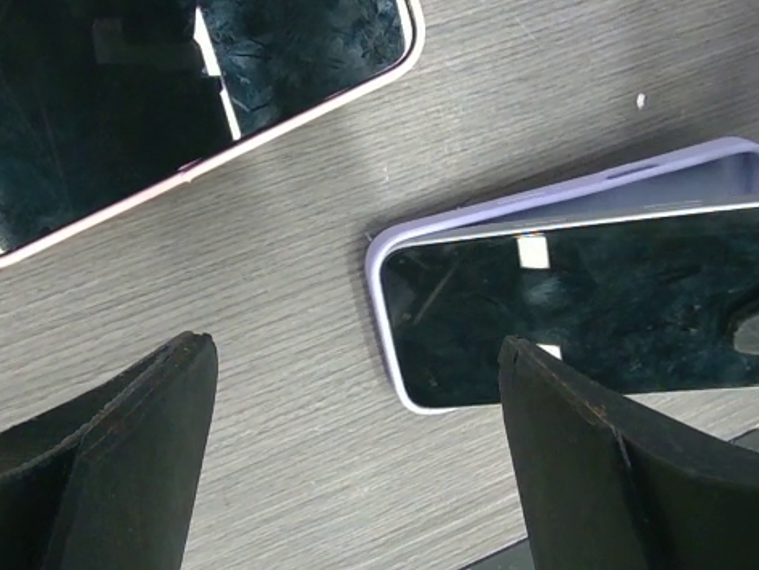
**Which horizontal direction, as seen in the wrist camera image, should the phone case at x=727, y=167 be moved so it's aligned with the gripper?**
left

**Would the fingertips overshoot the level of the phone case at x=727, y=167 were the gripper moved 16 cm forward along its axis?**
yep

